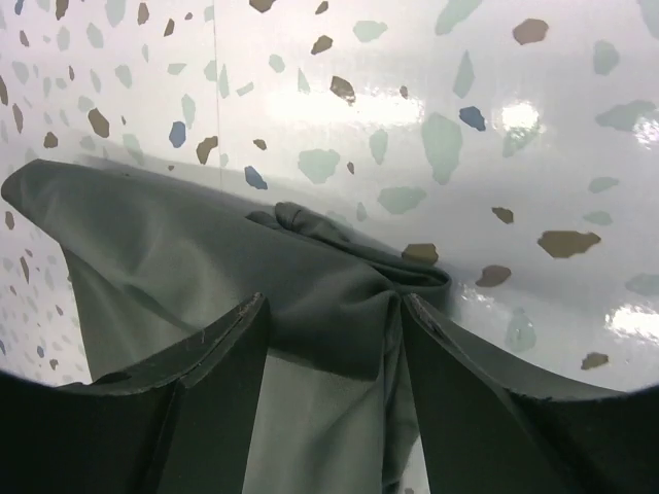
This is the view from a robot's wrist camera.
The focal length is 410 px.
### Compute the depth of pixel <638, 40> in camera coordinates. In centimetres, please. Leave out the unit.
12.1

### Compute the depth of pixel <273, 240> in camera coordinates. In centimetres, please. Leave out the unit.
17.3

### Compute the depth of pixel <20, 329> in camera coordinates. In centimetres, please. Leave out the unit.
40.5

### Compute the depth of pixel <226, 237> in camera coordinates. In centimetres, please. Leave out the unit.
17.5

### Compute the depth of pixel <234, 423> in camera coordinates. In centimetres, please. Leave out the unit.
10.1

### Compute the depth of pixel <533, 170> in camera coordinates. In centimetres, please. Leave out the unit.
14.4

